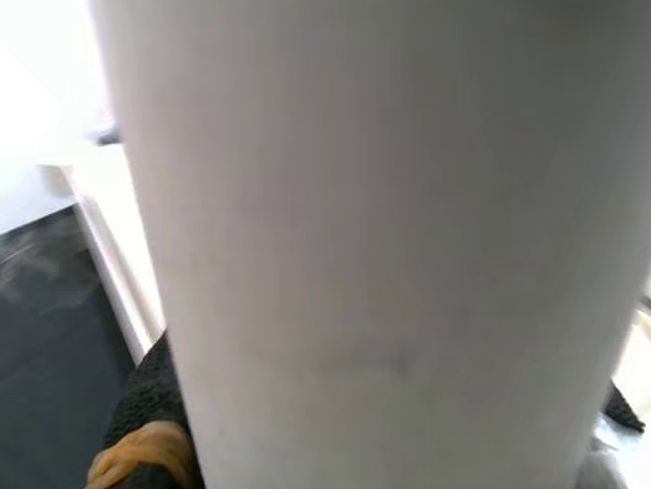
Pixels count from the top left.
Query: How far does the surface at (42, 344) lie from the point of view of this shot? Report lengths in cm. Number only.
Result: 27.1
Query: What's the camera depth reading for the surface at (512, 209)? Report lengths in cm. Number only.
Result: 5.1
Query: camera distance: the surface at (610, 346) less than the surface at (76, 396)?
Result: Yes
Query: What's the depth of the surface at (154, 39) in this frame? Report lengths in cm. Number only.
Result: 5.0
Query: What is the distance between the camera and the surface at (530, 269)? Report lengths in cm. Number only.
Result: 5.3
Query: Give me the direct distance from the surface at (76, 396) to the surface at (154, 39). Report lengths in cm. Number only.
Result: 24.0
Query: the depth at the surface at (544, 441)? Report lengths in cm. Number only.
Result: 6.2
